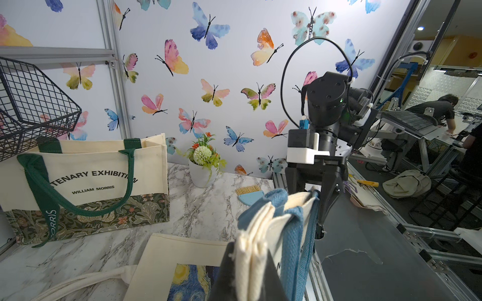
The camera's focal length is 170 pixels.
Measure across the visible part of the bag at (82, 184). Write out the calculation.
Actual size: about 24.4 cm
Opposite edges: (81, 141), (85, 234)
Apparent size = sqrt((85 - 81)^2 + (234 - 141)^2) = 93 px
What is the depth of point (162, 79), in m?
0.695
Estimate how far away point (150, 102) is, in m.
0.736
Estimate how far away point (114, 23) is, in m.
0.603
